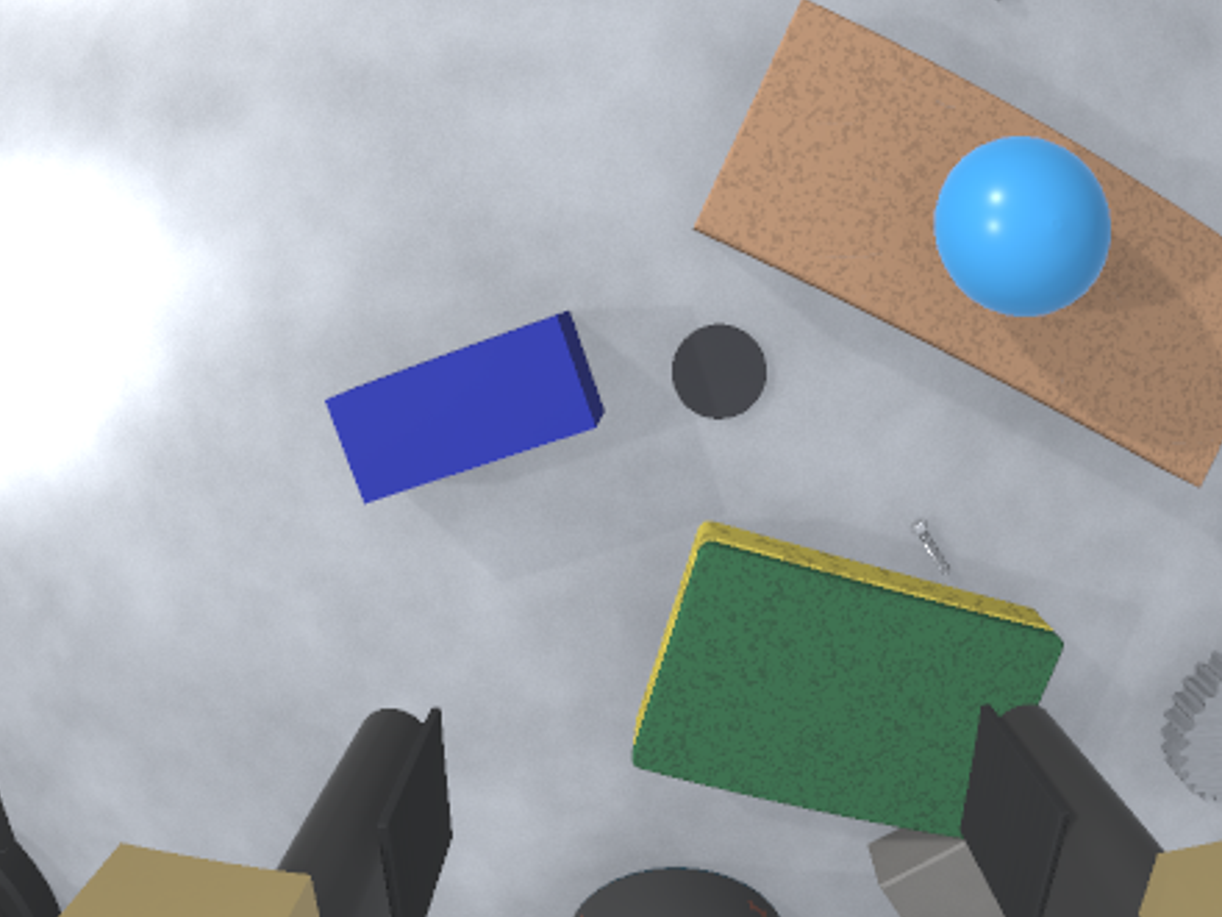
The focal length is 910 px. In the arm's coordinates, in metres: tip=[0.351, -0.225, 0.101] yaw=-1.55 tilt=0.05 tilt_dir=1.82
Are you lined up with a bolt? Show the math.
Bolt: pixel (928, 543)
Going straight down, the gripper lands at: (703, 519)
Offset right in the picture ≈ 0.063 m
Offset up in the picture ≈ -0.005 m
Picture right, in the arm's axes = (cos(yaw), sin(yaw)) = (cos(-1.55), sin(-1.55)) = (0.021, -1.000)
Picture up, in the arm's axes = (-sin(yaw), cos(yaw)) = (1.000, 0.021)
Move = offset right · picture right + offset up · picture up = 0.063 · (0.021, -1.000) + (-0.005) · (1.000, 0.021) = (-0.004, -0.063) m
New position = tip + move = (0.351, -0.225) + (-0.004, -0.063) = (0.347, -0.288) m
Distance to move = √((-0.004)² + (-0.063)²) = 0.063 m
Lined up (within 0.02 m)? 0.063 ≥ 0.02, so no
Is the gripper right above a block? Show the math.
Block: pixel (467, 407)
Going straight down, the gripper lands at: (703, 519)
Offset right in the picture ≈ -0.058 m
Offset up in the picture ≈ 0.034 m
Picture right, in the arm's axes = (cos(yaw), sin(yaw)) = (cos(-1.55), sin(-1.55)) = (0.021, -1.000)
Picture up, in the arm's axes = (-sin(yaw), cos(yaw)) = (1.000, 0.021)
Move = offset right · picture right + offset up · picture up = -0.058 · (0.021, -1.000) + 0.034 · (1.000, 0.021) = (0.033, 0.059) m
New position = tip + move = (0.351, -0.225) + (0.033, 0.059) = (0.384, -0.166) m
Distance to move = √(0.033² + 0.059²) = 0.068 m
Lined up (within 0.02 m)? 0.068 ≥ 0.02, so no
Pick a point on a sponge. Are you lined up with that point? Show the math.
Sponge: pixel (831, 682)
Going straight down, the gripper lands at: (703, 519)
Offset right in the picture ≈ 0.035 m
Offset up in the picture ≈ -0.037 m
Picture right, in the arm's axes = (cos(yaw), sin(yaw)) = (cos(-1.55), sin(-1.55)) = (0.021, -1.000)
Picture up, in the arm's axes = (-sin(yaw), cos(yaw)) = (1.000, 0.021)
Move = offset right · picture right + offset up · picture up = 0.035 · (0.021, -1.000) + (-0.037) · (1.000, 0.021) = (-0.036, -0.036) m
New position = tip + move = (0.351, -0.225) + (-0.036, -0.036) = (0.315, -0.261) m
Distance to move = √((-0.036)² + (-0.036)²) = 0.051 m
Lined up (within 0.02 m)? 0.051 ≥ 0.02, so no
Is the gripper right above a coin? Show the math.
Coin: pixel (717, 370)
Going straight down, the gripper lands at: (703, 519)
Offset right in the picture ≈ 0.004 m
Offset up in the picture ≈ 0.042 m
Picture right, in the arm's axes = (cos(yaw), sin(yaw)) = (cos(-1.55), sin(-1.55)) = (0.021, -1.000)
Picture up, in the arm's axes = (-sin(yaw), cos(yaw)) = (1.000, 0.021)
Move = offset right · picture right + offset up · picture up = 0.004 · (0.021, -1.000) + 0.042 · (1.000, 0.021) = (0.042, -0.003) m
New position = tip + move = (0.351, -0.225) + (0.042, -0.003) = (0.393, -0.228) m
Distance to move = √(0.042² + (-0.003)²) = 0.042 m
Lined up (within 0.02 m)? 0.042 ≥ 0.02, so no
